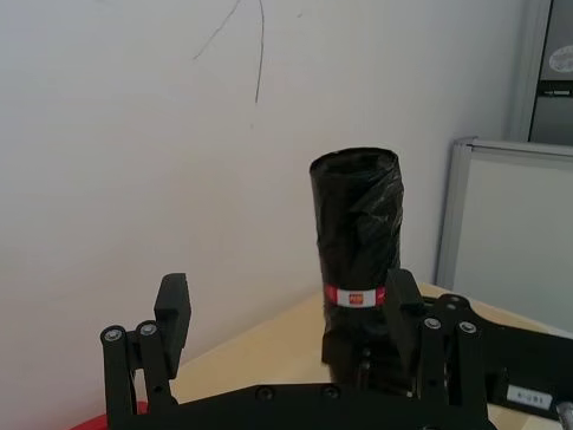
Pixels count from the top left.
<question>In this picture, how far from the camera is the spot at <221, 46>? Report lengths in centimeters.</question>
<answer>40.0 cm</answer>
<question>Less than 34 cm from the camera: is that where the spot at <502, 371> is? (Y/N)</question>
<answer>Y</answer>
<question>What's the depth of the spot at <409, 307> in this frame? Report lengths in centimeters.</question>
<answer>15.9 cm</answer>
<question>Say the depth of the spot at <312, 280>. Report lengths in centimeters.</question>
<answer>59.8 cm</answer>
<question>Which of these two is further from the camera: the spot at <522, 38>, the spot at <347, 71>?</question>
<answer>The spot at <522, 38></answer>
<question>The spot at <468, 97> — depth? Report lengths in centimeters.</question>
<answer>77.8 cm</answer>
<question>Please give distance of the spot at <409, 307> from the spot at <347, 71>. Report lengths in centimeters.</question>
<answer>41.9 cm</answer>
